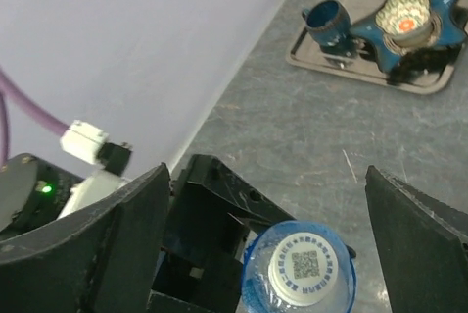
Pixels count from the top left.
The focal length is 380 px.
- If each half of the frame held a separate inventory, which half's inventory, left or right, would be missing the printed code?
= left
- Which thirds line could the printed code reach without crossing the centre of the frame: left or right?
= right
